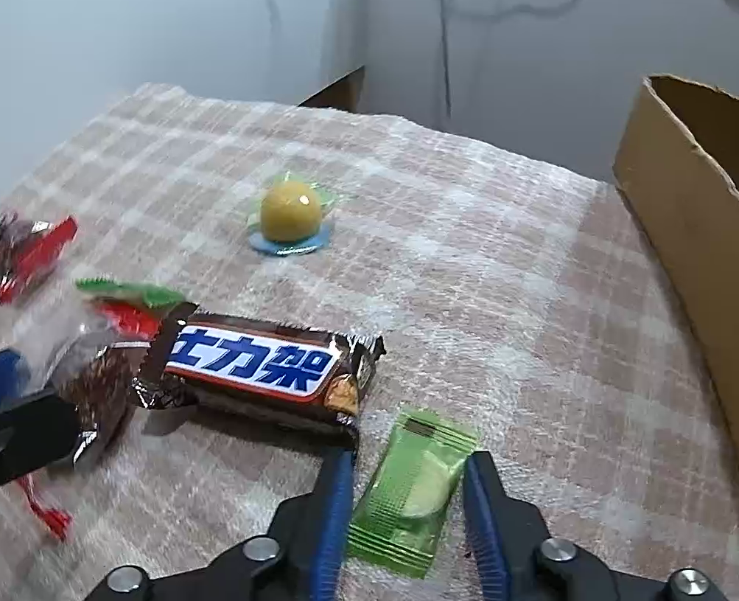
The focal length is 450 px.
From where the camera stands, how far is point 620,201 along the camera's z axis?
19.8 cm

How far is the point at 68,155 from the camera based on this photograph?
10.31 inches

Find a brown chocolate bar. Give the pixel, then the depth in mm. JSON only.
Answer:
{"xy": [261, 366], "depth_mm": 121}

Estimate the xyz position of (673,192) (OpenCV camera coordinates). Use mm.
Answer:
(118, -46, 147)

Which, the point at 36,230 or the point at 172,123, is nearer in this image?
the point at 36,230

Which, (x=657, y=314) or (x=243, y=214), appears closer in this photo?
(x=657, y=314)

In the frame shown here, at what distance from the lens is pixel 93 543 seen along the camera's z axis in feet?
0.340

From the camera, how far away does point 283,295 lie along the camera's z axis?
164mm

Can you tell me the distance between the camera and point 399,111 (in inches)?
26.90

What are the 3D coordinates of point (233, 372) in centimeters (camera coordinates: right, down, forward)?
(-3.8, 1.9, 12.0)

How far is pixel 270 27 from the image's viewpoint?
448mm

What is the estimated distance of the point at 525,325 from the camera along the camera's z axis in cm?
15.1

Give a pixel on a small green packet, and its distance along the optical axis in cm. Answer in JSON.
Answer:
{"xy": [412, 492], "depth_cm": 11.2}

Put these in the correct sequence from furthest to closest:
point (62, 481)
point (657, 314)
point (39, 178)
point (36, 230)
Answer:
point (39, 178)
point (36, 230)
point (657, 314)
point (62, 481)

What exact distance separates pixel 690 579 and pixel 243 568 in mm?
82

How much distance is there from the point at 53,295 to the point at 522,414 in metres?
0.202

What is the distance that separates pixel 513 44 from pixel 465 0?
0.089 metres

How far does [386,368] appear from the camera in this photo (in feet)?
0.466

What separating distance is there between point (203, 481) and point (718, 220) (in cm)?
18.2
